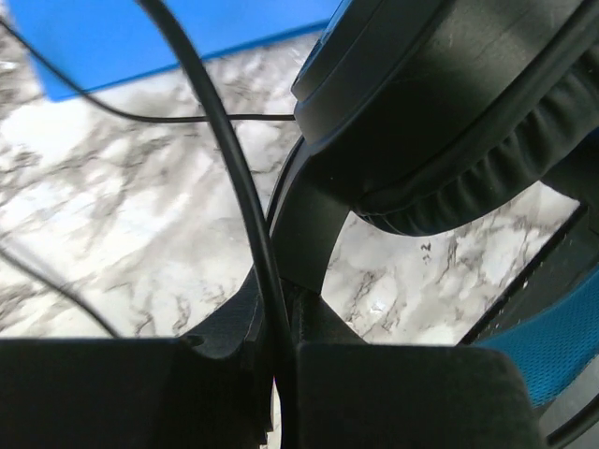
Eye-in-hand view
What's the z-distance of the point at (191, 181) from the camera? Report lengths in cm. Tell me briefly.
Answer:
Measured from the camera, the point at (191, 181) is 26.5 cm away.
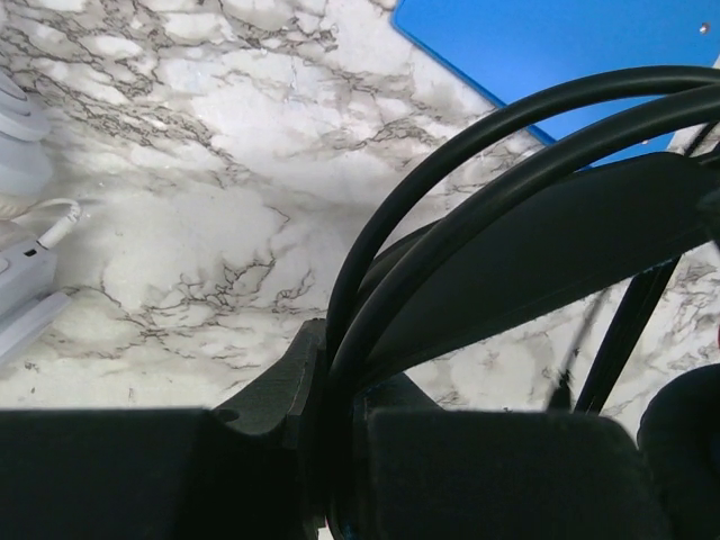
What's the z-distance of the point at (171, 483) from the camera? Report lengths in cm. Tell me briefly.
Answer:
Measured from the camera, the point at (171, 483) is 3.2 cm away.
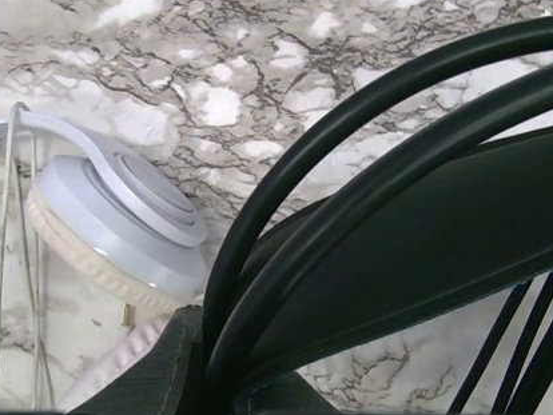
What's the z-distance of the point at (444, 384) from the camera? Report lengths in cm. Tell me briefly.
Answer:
Measured from the camera, the point at (444, 384) is 28.1 cm away.
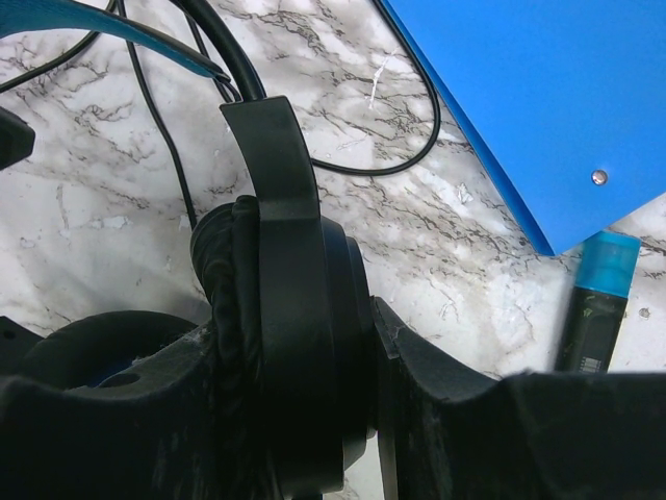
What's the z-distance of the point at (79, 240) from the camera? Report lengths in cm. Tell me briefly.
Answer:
Measured from the camera, the point at (79, 240) is 23.8 cm away.
